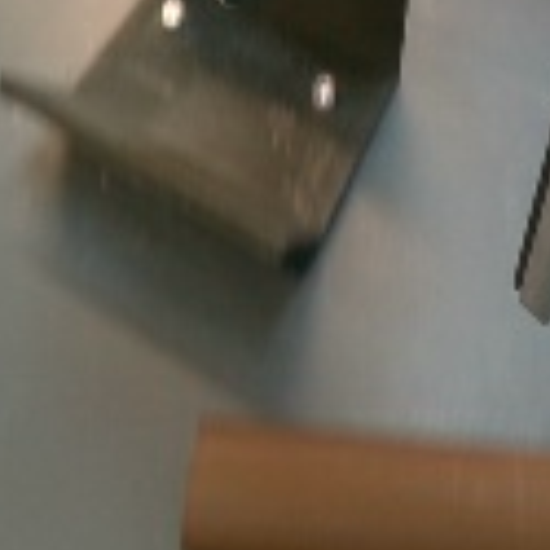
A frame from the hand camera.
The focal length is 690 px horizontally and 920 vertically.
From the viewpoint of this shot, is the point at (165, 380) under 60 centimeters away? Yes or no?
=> Yes
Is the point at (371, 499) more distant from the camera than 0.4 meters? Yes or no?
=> No
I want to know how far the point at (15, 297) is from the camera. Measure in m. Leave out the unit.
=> 0.267
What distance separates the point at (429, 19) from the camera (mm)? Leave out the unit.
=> 315
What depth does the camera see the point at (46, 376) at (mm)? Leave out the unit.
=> 253
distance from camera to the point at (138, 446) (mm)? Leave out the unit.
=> 241
